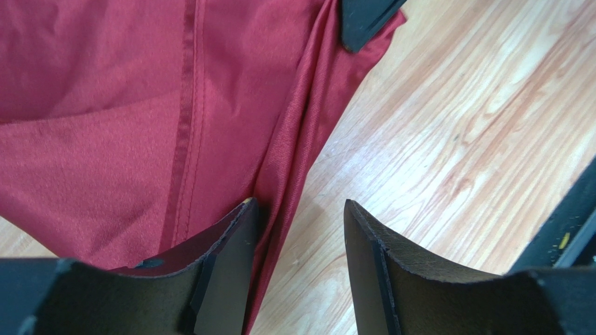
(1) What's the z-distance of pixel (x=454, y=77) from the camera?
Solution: ~19.5 centimeters
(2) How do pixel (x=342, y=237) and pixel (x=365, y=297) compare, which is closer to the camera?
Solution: Pixel (x=365, y=297)
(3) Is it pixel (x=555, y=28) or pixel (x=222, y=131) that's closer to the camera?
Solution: Pixel (x=222, y=131)
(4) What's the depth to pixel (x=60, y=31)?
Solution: ~17.5 centimeters
